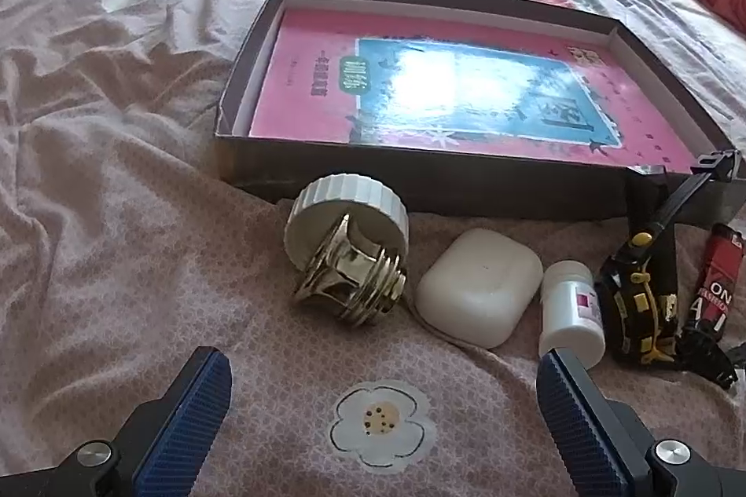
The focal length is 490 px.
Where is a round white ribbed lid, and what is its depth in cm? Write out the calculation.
Location: (376, 209)
Endpoints: (286, 225), (405, 212)
Size in the image = √((405 − 286)² + (225 − 212)²) = 120 px
True size ≈ 4.7 cm
Distance = focal length × true size / size in the image = 490 × 4.7 / 120 = 19.2 cm
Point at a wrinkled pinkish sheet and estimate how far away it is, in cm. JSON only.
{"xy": [23, 241], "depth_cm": 18.2}
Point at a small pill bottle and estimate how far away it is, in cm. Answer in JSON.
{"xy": [568, 297], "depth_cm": 18.6}
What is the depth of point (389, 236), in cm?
18.8
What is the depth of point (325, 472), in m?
0.14
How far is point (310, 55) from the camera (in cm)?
31.3
